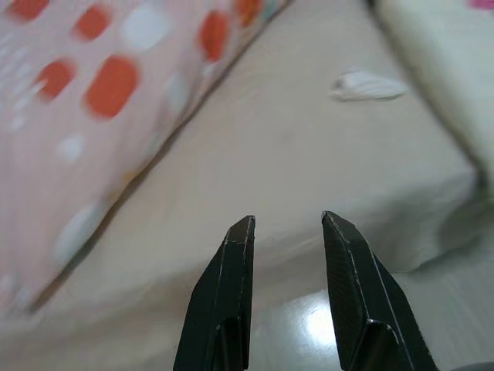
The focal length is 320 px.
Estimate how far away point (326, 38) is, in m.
0.483
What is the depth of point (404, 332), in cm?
6.4
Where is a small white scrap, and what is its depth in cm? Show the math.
Pixel: (357, 84)
Edge pixels: (334, 85), (401, 82)
Apparent size = √((401 - 334)² + (85 - 82)²) = 67 px
True size ≈ 8.7 cm
Distance = focal length · true size / apparent size = 320 · 8.7 / 67 = 41.6 cm
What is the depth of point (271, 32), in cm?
50.0
